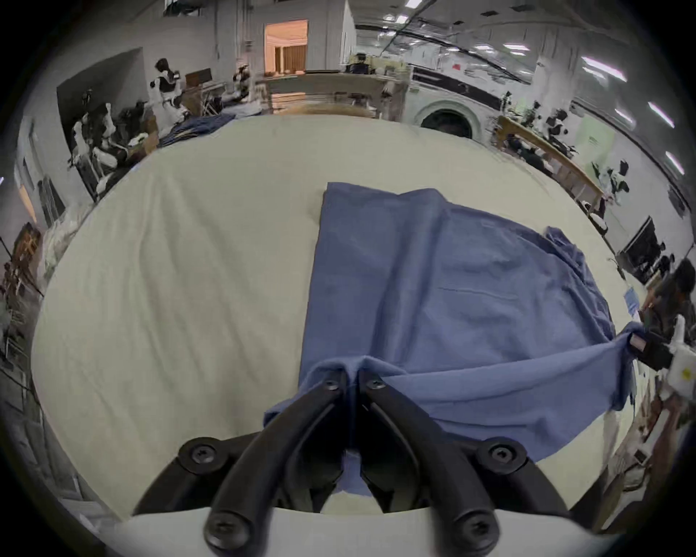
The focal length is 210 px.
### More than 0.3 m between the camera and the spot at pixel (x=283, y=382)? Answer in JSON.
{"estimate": false}

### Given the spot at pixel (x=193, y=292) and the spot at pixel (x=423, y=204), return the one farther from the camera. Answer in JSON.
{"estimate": "spot at pixel (x=423, y=204)"}

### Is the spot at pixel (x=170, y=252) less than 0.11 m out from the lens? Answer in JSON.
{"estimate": false}

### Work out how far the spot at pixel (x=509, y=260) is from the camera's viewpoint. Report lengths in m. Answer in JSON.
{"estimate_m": 0.225}

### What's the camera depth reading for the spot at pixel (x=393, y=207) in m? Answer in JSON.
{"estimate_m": 0.250}

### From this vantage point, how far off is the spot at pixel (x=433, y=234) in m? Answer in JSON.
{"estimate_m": 0.229}

